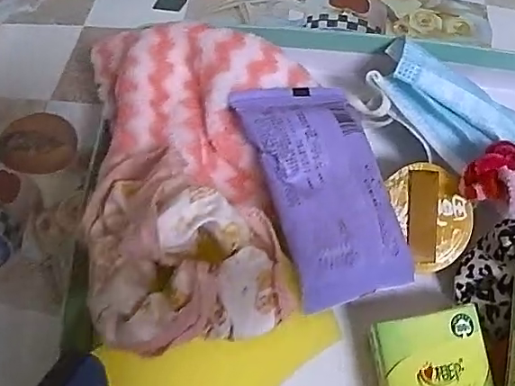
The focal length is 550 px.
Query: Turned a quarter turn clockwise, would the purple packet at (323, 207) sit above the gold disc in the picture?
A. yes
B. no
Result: A
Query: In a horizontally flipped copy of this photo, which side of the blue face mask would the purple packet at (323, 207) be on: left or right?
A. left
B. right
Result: B
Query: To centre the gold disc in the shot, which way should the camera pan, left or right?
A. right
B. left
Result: A
